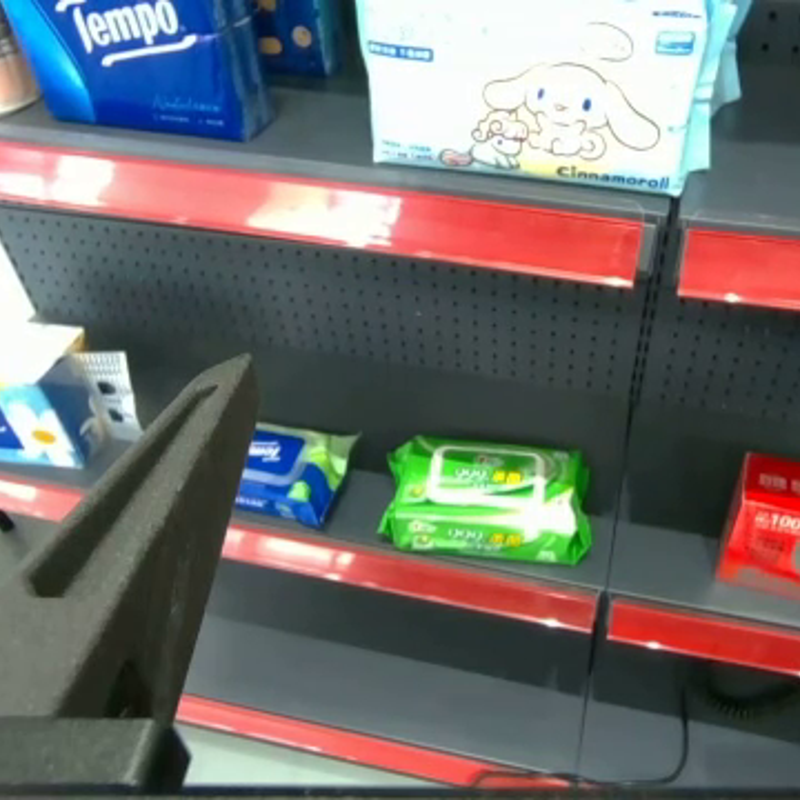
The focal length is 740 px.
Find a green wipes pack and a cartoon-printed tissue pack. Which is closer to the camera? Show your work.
Green wipes pack: pixel (485, 501), depth ≈ 70.6 cm
Cartoon-printed tissue pack: pixel (556, 90), depth ≈ 42.9 cm
Depths: 42.9 < 70.6
Answer: cartoon-printed tissue pack
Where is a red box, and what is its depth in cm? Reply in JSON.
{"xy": [796, 552], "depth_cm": 67.5}
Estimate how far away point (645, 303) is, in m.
0.69
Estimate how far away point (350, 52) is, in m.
0.62
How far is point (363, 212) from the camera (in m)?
0.47
